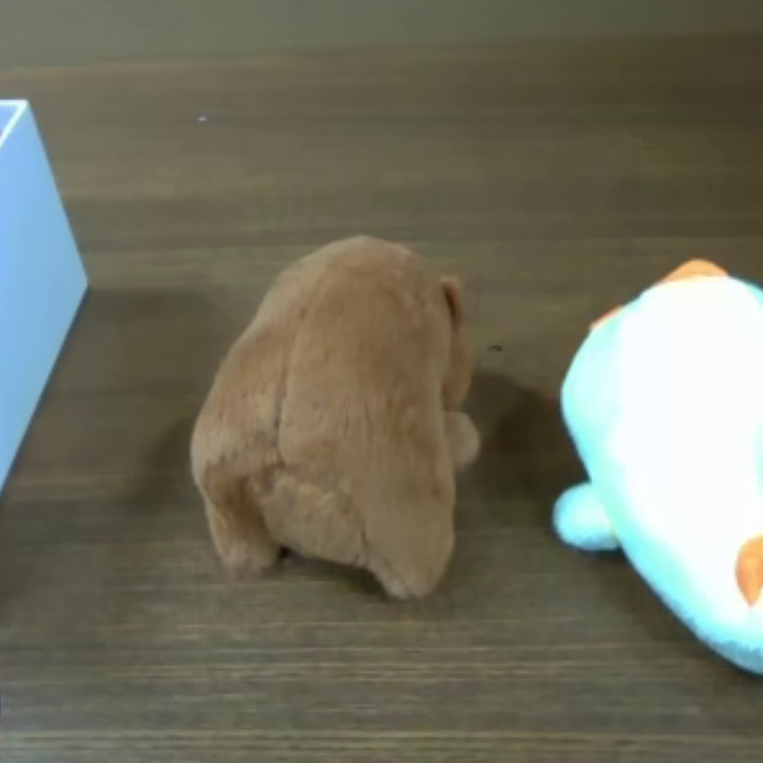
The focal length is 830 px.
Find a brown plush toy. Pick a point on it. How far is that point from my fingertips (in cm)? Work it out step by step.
Where the fingertips would meet: at (410, 665), depth ~ 9.5 cm
Brown plush toy: at (331, 436), depth ~ 22.6 cm
Forward = object depth - fingertip depth = 22.6 - 9.5 = 13.1 cm
Right of the fingertips ~ -2.2 cm
Down from the fingertips ~ -1.4 cm
Distance = sqrt(forward**2 + right**2 + down**2) = sqrt(13.1**2 + (-2.2)**2 + (-1.4)**2) = 13.4 cm
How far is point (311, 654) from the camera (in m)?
0.250
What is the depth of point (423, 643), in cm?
25.2
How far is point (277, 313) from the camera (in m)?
0.241
